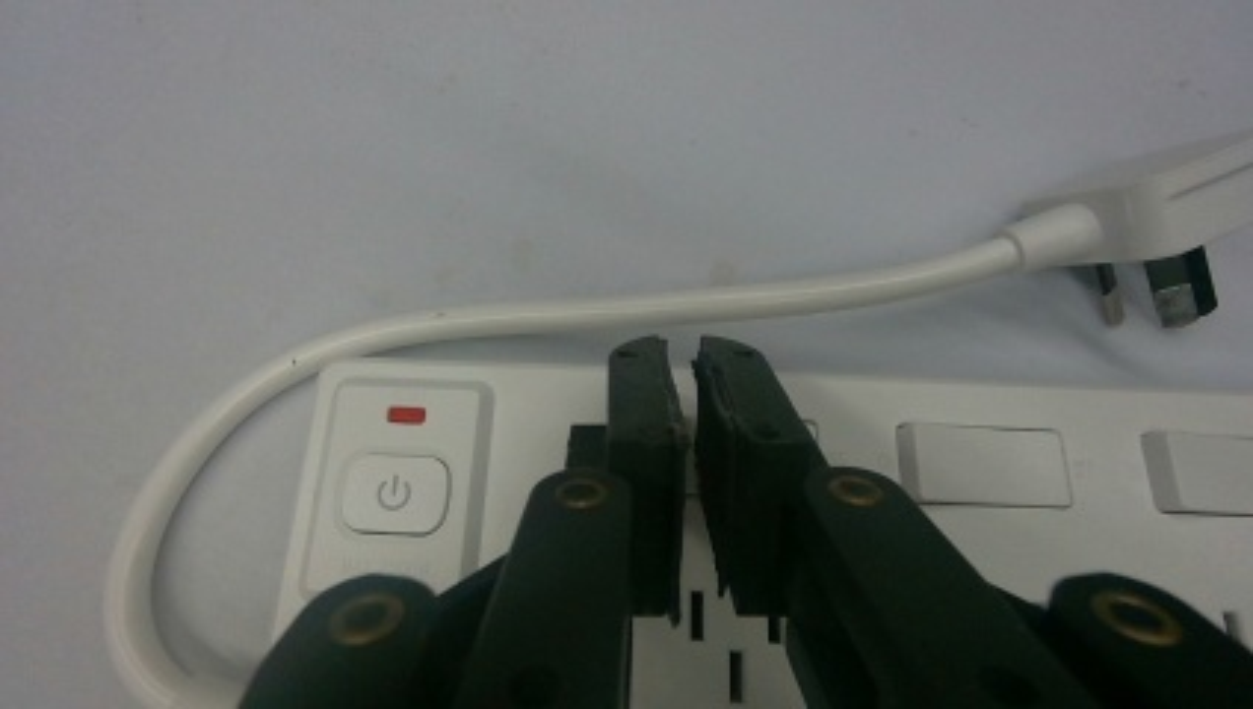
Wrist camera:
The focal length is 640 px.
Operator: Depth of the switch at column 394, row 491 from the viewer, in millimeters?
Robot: 110 mm
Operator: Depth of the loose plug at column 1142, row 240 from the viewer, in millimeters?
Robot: 123 mm
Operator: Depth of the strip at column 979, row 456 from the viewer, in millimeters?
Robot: 113 mm
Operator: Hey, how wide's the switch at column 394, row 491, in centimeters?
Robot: 1.8 cm
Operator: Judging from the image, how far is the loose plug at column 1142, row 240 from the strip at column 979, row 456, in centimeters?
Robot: 5.6 cm
